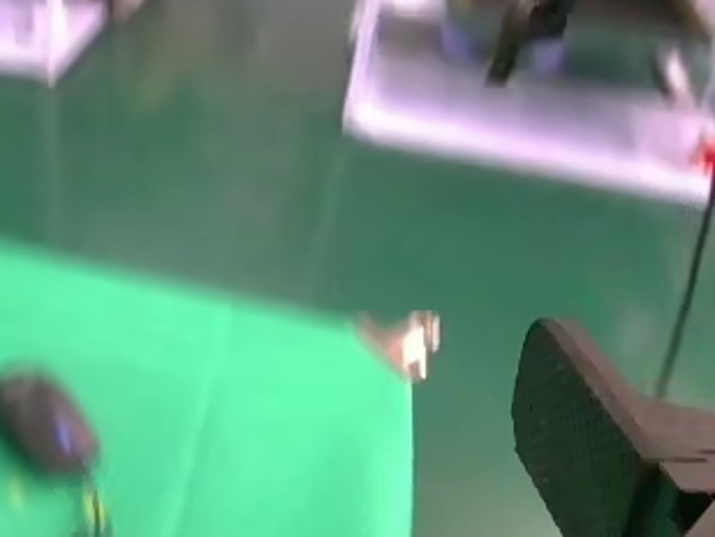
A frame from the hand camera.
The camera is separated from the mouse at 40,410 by 0.658 metres.
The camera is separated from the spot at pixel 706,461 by 0.130 metres.
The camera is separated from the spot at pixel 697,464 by 0.129 metres.
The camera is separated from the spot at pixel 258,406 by 0.745 metres.
